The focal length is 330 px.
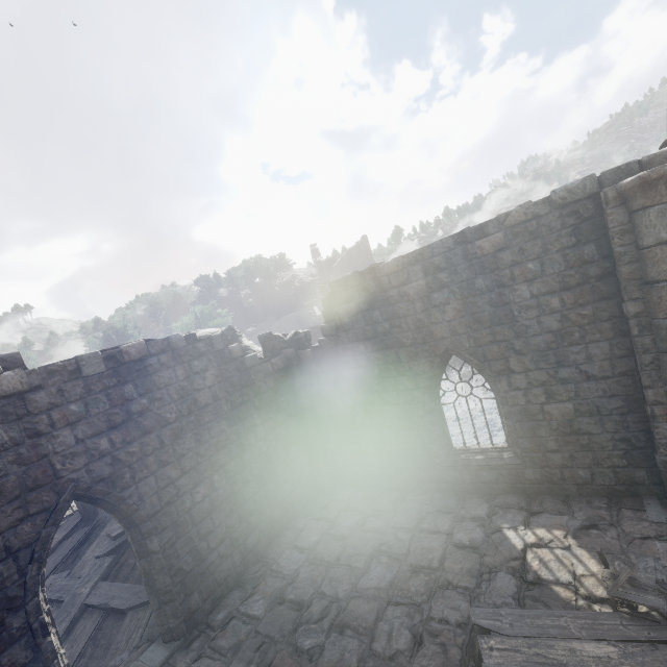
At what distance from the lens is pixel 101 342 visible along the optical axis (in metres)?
63.7

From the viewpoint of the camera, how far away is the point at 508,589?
6.30 metres

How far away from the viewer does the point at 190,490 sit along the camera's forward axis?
805 cm

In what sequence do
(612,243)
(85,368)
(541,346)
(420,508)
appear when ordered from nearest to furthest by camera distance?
1. (612,243)
2. (85,368)
3. (541,346)
4. (420,508)

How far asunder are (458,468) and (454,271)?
215 inches

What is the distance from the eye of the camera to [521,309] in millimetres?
7652

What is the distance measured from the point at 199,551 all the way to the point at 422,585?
16.9 ft

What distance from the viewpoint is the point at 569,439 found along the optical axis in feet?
25.5

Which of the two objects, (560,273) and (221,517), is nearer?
(560,273)

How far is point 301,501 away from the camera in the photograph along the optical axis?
10914mm

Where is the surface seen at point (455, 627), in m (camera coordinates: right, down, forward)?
(2.17, 5.23, 5.92)

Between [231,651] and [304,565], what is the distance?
7.38 ft

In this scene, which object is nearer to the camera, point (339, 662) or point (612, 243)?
point (339, 662)

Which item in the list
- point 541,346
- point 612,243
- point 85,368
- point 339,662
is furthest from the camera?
point 541,346

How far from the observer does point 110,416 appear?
7027mm

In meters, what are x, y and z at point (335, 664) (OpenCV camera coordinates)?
(0.03, 5.89, 5.93)

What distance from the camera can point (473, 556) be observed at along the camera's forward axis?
287 inches

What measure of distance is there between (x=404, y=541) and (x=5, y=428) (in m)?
8.61

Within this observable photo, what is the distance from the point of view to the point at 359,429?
35.4 ft

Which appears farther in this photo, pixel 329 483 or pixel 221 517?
pixel 329 483

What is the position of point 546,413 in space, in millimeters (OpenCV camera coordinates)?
(5028, 1881, 7867)

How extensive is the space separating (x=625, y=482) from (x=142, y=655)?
36.7ft

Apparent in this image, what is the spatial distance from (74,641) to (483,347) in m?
12.2
